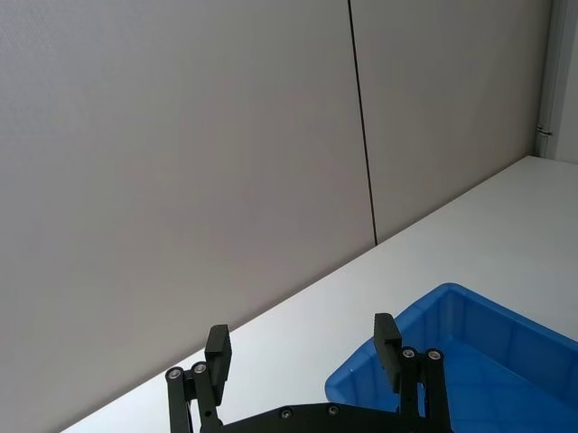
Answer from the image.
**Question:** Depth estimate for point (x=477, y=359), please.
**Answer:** 13.6 in

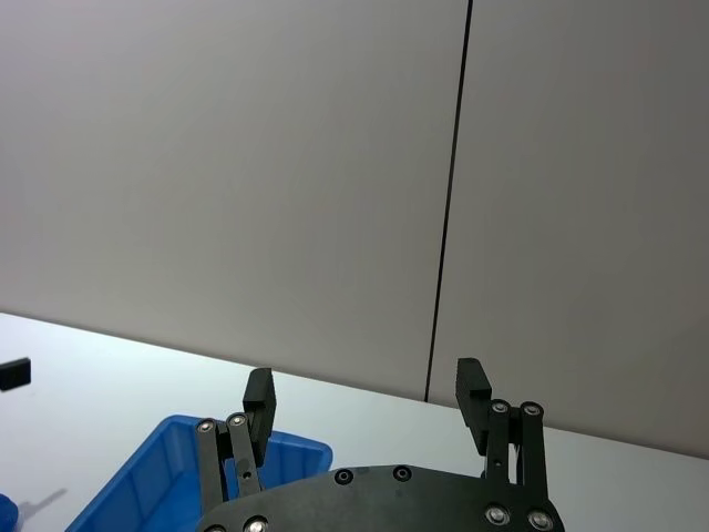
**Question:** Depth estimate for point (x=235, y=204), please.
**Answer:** 22.0 in

